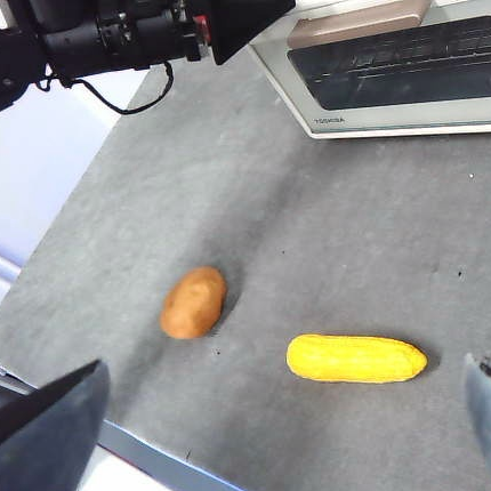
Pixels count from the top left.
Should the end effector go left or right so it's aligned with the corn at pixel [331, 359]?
right
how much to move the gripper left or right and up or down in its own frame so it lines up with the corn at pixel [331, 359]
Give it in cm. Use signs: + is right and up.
[3.5, -16.9]
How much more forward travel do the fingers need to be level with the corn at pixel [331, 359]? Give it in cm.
28.9
